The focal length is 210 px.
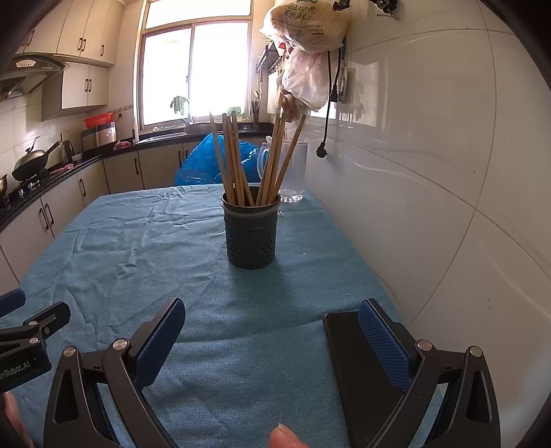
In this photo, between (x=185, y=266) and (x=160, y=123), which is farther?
(x=160, y=123)

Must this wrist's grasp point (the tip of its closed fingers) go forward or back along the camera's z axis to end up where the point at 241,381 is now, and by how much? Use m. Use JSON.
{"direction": "forward", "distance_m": 0.039}

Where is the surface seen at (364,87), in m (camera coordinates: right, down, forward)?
(0.239, -0.392, 0.403)

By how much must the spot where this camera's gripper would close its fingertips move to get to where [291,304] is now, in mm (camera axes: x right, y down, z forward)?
(23, 46, 126)

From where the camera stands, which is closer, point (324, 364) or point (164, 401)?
point (164, 401)

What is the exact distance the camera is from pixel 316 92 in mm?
583

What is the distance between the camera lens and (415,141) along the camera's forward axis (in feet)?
0.978

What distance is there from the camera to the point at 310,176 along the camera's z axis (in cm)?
88.6

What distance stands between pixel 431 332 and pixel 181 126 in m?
2.226

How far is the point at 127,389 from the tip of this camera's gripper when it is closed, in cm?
10.0

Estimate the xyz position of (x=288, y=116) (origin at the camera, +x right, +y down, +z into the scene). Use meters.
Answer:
(0.085, -0.652, 0.987)

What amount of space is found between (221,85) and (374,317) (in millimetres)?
2191

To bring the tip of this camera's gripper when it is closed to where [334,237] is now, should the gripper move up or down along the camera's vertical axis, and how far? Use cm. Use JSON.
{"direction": "up", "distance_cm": 3.9}

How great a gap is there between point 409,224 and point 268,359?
351 mm

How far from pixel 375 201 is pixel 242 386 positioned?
0.465 m

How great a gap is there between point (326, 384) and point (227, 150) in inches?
12.69

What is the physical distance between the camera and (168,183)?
1.442 m

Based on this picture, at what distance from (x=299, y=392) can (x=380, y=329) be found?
0.129 meters

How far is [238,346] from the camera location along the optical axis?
202 mm

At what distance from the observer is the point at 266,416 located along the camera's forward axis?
13.8 cm

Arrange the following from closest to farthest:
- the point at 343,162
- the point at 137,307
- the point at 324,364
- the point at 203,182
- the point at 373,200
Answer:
the point at 324,364 → the point at 137,307 → the point at 373,200 → the point at 343,162 → the point at 203,182

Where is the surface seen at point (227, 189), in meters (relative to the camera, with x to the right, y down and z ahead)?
(-0.063, -0.071, 0.291)

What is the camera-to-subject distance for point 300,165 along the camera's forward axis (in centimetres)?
48.0

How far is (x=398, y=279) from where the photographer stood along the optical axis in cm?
38.8

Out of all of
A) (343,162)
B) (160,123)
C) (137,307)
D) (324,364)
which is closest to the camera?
(324,364)

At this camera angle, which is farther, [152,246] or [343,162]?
[343,162]

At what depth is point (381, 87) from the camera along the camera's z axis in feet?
1.126
